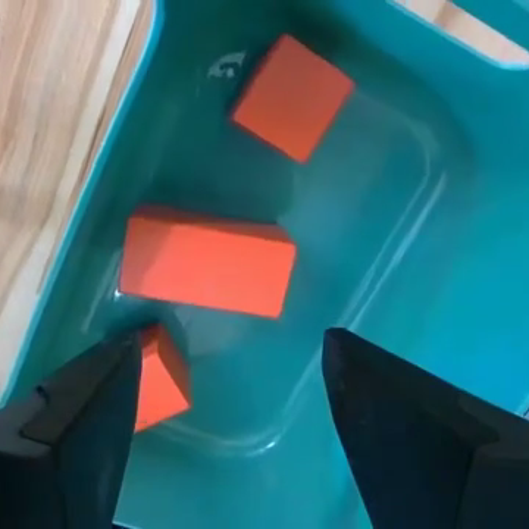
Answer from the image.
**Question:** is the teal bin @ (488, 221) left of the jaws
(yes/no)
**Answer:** No.

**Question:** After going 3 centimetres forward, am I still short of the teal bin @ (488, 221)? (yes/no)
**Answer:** Yes.

